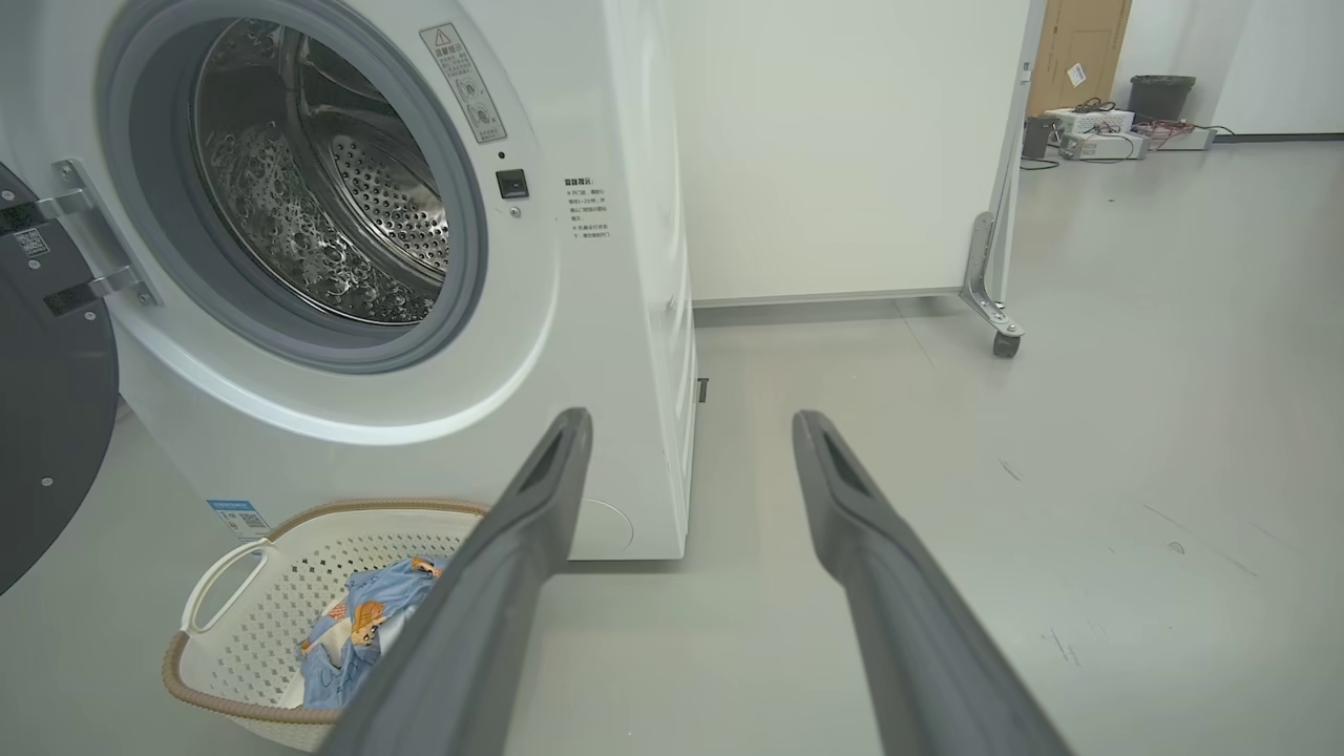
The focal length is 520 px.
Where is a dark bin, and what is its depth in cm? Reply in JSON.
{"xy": [1159, 92], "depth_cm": 221.9}
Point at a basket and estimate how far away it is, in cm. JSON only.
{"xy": [231, 663], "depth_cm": 46.1}
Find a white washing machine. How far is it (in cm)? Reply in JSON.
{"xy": [371, 211], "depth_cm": 68.7}
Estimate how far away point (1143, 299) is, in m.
1.033
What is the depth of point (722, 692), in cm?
48.1
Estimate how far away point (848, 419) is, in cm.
80.4
